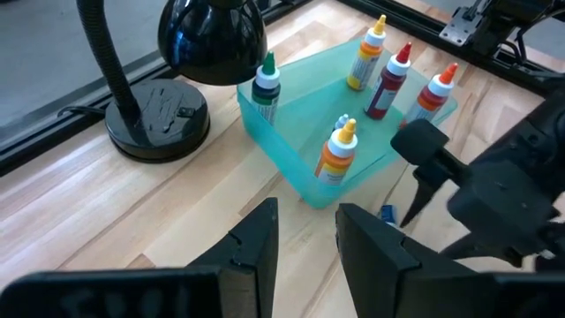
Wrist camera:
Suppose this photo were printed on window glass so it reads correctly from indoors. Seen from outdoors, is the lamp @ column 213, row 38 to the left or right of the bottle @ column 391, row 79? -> Right
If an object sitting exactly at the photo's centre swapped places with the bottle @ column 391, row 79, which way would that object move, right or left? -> Right
